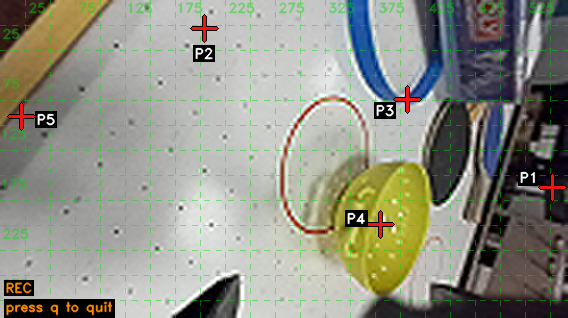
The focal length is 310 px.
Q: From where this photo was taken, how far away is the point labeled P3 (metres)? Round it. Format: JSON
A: {"answer_m": 0.33}
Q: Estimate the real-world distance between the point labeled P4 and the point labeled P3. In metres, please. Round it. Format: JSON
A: {"answer_m": 0.14}
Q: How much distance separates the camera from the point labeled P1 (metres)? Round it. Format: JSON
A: {"answer_m": 1.52}
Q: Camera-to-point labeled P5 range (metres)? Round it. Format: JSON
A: {"answer_m": 0.13}
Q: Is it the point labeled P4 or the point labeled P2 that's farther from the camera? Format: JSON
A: {"answer": "point labeled P4"}
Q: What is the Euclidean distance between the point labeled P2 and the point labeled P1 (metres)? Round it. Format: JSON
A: {"answer_m": 1.94}
